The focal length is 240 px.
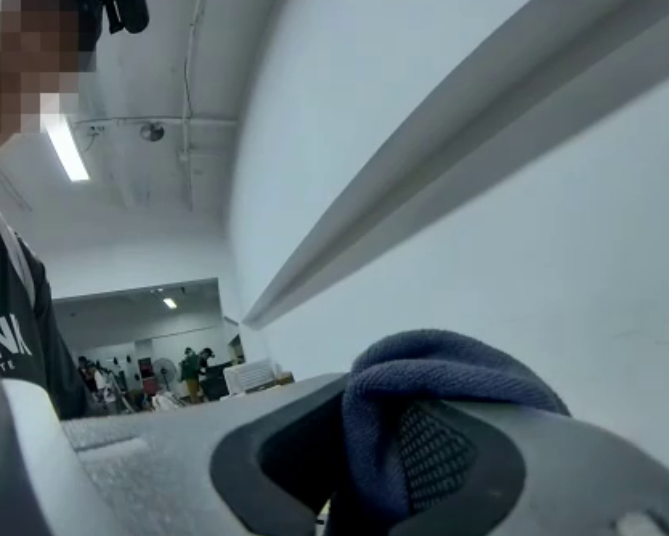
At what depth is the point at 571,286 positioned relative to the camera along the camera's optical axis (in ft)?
1.007

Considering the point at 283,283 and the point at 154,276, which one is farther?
the point at 154,276

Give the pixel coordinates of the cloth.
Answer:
(422, 366)

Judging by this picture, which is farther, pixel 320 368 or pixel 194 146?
pixel 194 146

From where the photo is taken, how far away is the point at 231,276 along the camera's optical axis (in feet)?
10.365

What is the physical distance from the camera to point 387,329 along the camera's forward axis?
2.615ft

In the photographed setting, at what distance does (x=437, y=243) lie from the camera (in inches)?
22.37

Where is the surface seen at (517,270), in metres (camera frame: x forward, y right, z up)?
(0.398, 0.362, -0.008)

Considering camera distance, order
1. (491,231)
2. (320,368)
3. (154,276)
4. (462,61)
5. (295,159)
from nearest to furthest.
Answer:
(462,61) → (491,231) → (295,159) → (320,368) → (154,276)

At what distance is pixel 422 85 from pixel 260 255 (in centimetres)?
132.6

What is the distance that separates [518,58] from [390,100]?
0.258m

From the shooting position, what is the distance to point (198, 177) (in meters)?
2.586

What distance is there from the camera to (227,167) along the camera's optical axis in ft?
8.355

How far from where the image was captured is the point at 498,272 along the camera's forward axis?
43.6 centimetres

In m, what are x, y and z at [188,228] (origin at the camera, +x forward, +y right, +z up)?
(3.090, -1.980, 0.507)

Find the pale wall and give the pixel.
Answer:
(639, 174)

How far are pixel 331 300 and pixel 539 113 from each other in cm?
100.8

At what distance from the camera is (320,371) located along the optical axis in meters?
1.384

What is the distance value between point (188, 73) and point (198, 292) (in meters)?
5.300
